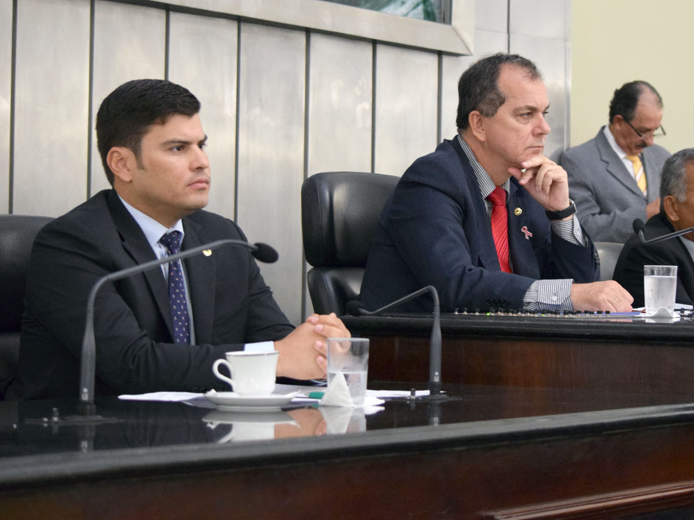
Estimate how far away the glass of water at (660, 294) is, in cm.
469.4
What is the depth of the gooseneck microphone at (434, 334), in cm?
400.4
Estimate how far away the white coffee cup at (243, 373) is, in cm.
378.4
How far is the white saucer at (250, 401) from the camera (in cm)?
372.0
